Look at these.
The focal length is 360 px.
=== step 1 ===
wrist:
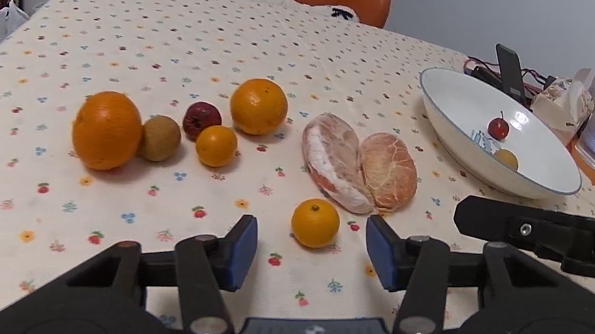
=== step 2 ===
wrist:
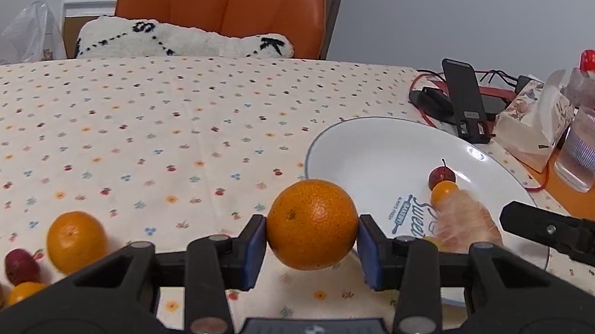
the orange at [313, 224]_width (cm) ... 4
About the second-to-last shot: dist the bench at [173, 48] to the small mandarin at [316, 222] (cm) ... 23
